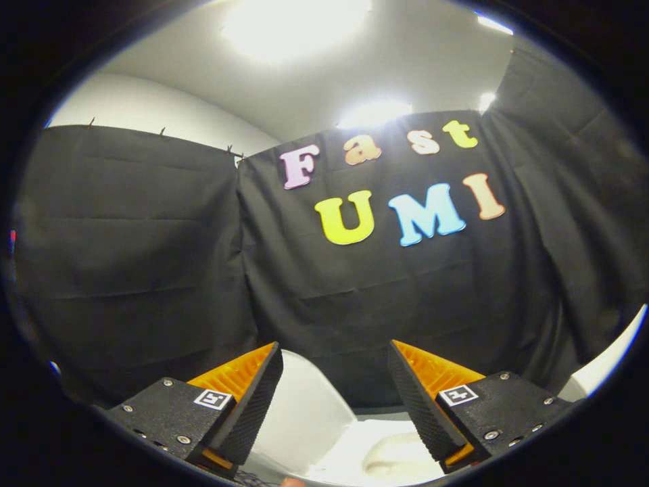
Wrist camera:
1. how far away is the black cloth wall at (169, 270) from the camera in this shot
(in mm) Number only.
835
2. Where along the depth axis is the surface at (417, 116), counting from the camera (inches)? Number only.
50.9
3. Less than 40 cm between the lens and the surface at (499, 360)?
nope
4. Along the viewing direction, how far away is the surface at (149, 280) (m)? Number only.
0.734
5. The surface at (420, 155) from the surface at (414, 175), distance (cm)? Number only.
19.6
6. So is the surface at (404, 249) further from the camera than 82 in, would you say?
nope
